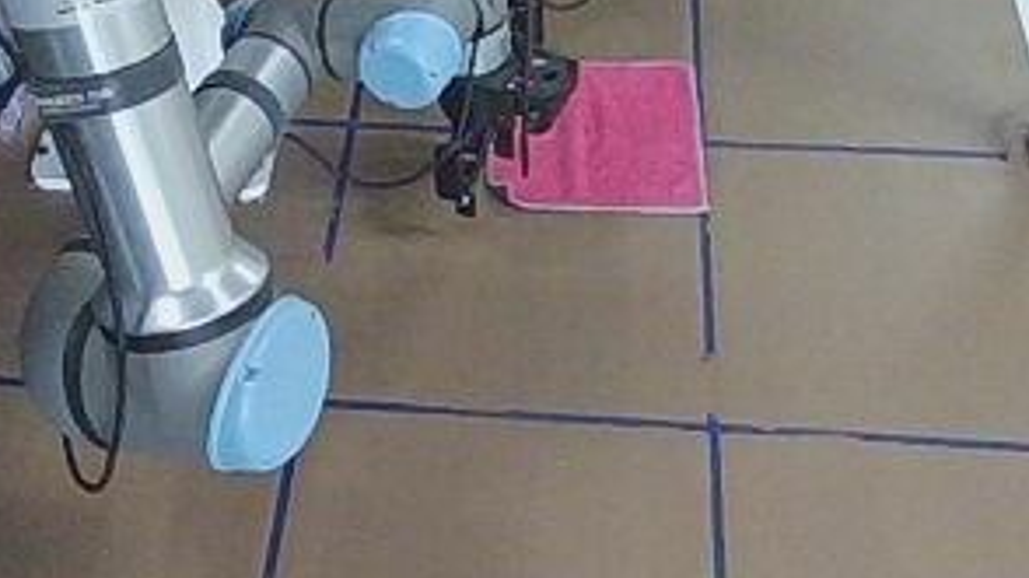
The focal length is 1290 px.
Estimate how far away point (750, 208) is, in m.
1.401
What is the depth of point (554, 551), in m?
1.157
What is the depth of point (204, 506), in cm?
118.5
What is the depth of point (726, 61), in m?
1.547
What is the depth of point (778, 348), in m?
1.291
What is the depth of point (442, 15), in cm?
105.9
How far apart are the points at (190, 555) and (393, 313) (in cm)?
33.1
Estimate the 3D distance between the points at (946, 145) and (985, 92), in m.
0.105
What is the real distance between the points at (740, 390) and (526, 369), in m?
0.209
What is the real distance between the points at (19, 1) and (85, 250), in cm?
26.0
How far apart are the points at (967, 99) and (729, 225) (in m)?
0.365
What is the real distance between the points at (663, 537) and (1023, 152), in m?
0.661
